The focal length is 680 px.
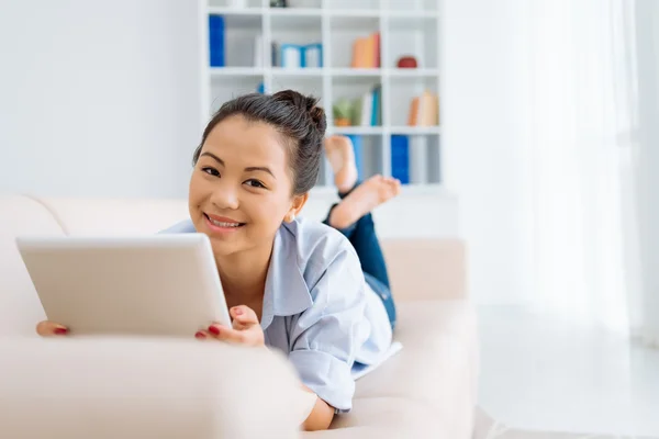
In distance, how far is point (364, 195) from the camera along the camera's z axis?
6.20ft

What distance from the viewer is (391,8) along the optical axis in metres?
4.09

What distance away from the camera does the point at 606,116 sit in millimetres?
3527

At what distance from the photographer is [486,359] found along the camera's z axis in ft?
9.24

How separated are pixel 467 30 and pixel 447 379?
349 cm

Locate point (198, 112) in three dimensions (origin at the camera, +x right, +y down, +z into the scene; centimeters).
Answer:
(-77, -63, 397)

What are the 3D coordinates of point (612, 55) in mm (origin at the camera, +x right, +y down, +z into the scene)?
(1403, -814, 3361)

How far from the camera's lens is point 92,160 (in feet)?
12.7

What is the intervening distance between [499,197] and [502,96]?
645 millimetres

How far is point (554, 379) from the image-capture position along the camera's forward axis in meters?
2.45

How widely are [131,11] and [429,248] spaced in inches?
106

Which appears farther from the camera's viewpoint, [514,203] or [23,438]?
[514,203]

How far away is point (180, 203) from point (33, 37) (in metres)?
2.50

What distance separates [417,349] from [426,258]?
634mm

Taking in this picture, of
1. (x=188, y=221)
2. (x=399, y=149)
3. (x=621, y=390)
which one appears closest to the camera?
(x=188, y=221)

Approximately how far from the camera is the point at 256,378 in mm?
468

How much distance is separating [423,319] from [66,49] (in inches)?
117

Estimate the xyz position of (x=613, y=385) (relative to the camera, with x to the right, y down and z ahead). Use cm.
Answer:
(98, 57, 233)

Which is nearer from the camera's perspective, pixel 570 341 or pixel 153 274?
pixel 153 274

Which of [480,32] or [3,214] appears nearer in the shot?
[3,214]

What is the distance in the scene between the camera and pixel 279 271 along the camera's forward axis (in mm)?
1144

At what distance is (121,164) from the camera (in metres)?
3.90

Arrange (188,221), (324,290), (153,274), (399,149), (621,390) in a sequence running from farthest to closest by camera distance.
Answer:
(399,149) → (621,390) → (188,221) → (324,290) → (153,274)
